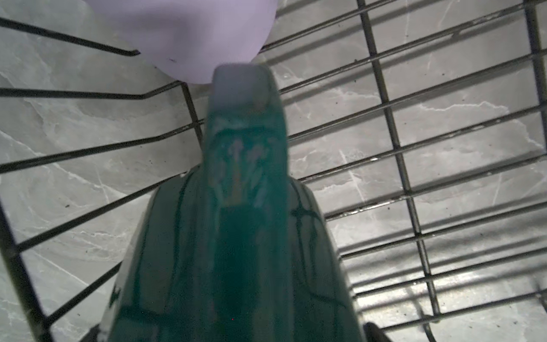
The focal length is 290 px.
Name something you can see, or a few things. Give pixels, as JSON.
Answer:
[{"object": "teal mug", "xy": [231, 272]}]

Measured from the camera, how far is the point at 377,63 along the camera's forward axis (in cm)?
18.9

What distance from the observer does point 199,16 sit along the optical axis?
10.2cm

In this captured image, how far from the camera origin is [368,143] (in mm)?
197

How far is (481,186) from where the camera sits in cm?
20.2

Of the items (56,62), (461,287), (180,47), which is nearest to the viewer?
(180,47)

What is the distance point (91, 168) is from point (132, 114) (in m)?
0.050

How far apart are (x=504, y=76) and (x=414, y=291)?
14.0 centimetres

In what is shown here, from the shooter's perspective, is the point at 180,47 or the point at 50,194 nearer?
the point at 180,47

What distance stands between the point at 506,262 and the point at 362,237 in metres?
0.095

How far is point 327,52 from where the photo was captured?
0.189 m

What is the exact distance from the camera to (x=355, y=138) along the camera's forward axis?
196mm

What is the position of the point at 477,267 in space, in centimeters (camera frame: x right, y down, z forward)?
(13.5, 6.1, 20.9)

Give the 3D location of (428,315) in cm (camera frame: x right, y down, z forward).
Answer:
(10.7, 9.5, 21.4)

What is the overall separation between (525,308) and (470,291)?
0.121 ft

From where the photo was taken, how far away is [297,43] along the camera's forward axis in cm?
18.8

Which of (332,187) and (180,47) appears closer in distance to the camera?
(180,47)

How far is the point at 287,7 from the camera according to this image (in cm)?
18.5
